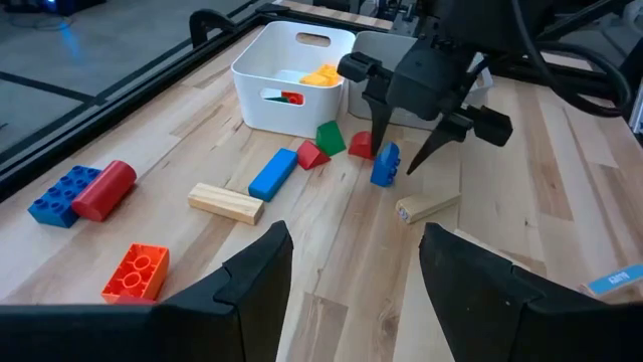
> If the camera may only move in a straight line, which of the green block at pixel (329, 141) or the orange block at pixel (137, 280) is the longer trip to bump?
The green block.
> Would denying that the orange block at pixel (137, 280) is to the right of the green block at pixel (329, 141) be a mistake?
No.
> Which of the two gets the smaller horizontal pixel coordinate, the green block at pixel (329, 141) or the orange block at pixel (137, 280)?
The orange block.
